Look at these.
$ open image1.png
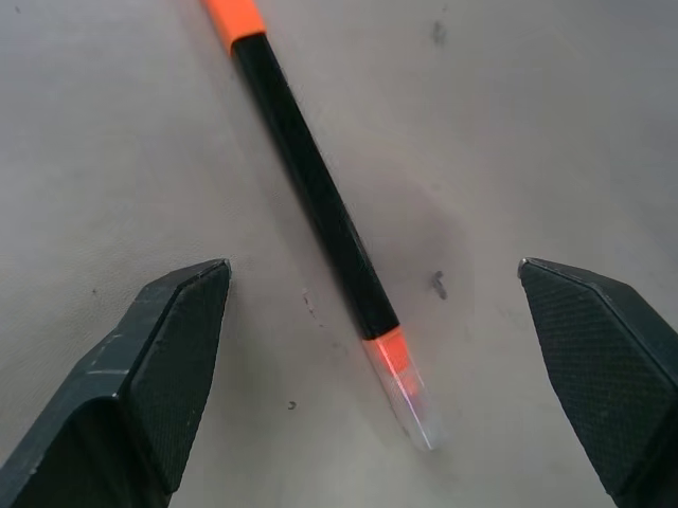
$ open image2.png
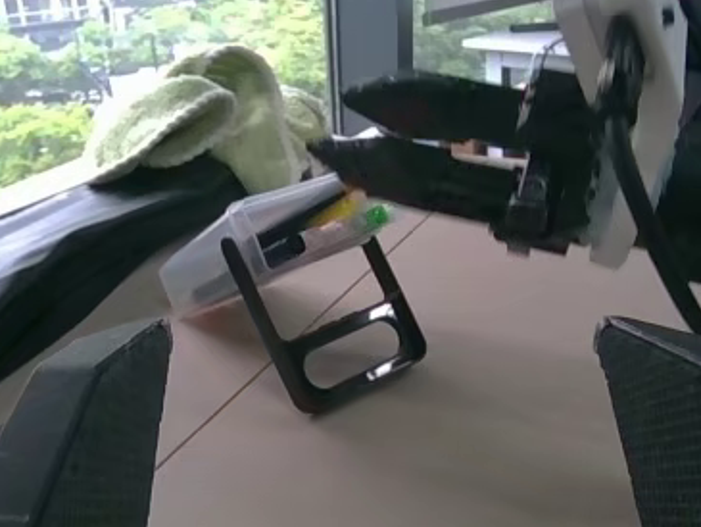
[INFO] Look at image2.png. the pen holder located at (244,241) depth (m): 0.327
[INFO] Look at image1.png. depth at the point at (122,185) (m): 0.096
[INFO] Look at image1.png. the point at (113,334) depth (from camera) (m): 0.065
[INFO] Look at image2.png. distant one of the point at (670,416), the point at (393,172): point at (393,172)
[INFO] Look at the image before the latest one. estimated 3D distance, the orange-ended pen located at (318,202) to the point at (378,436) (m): 0.065
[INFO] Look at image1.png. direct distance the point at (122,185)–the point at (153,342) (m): 0.049
